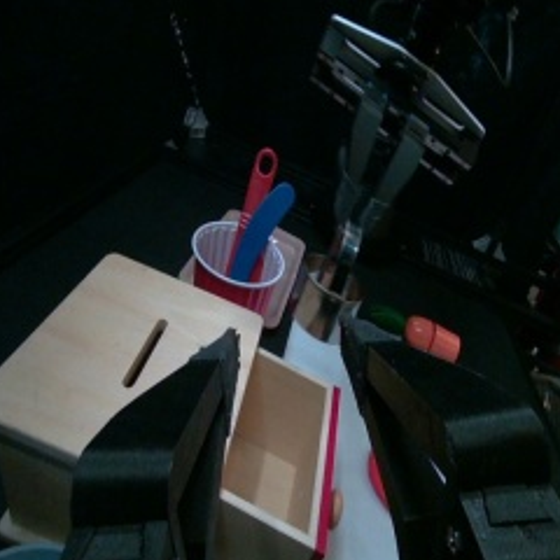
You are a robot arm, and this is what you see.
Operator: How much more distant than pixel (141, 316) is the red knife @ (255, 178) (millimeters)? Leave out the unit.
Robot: 119
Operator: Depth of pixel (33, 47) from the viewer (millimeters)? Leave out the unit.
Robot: 425
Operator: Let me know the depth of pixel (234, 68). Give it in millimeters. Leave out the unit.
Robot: 813
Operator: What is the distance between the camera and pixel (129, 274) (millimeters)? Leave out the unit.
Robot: 305
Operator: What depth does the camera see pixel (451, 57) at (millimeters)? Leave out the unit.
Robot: 720
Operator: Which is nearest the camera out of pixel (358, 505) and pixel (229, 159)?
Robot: pixel (358, 505)
